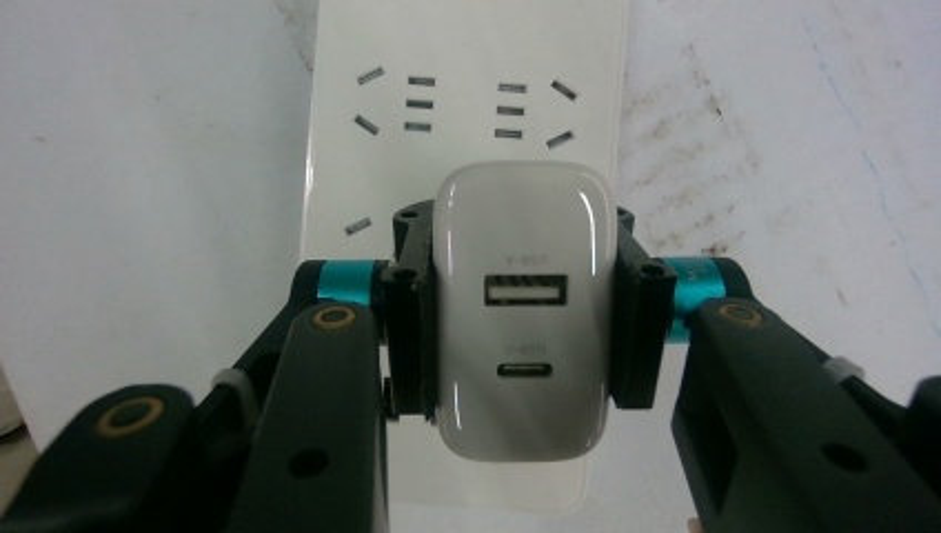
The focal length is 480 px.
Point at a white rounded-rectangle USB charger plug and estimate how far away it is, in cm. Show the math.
Location: (524, 309)
Edges: (523, 163), (523, 460)
Size in the image = 460 − 163 = 297 px
Physical size ≈ 6.0 cm
Depth = focal length × physical size ÷ size in the image = 480 × 6.0 ÷ 297 = 9.7 cm
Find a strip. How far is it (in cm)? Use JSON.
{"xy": [467, 109], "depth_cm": 13.3}
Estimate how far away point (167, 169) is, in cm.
16.4
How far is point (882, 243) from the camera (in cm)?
16.1
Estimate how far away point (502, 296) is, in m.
0.093
